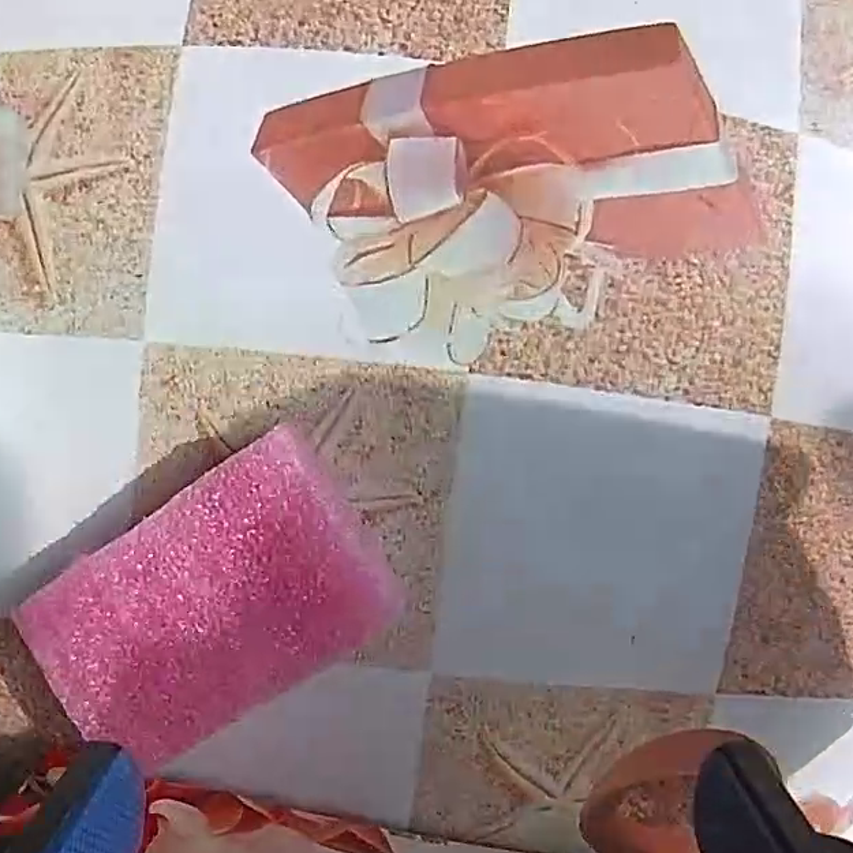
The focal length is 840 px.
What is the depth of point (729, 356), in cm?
16.6
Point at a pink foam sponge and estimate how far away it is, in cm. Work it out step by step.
Position in the image: (251, 577)
Edge pixels: (148, 518), (271, 698)
Size in pixels = sqrt((271 - 148)**2 + (698 - 518)**2) = 218 px
Actual size ~ 4.2 cm
Depth = focal length * actual size / size in pixels = 840 * 4.2 / 218 = 16.2 cm
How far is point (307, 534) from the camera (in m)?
0.15
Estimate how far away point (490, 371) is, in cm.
16.6
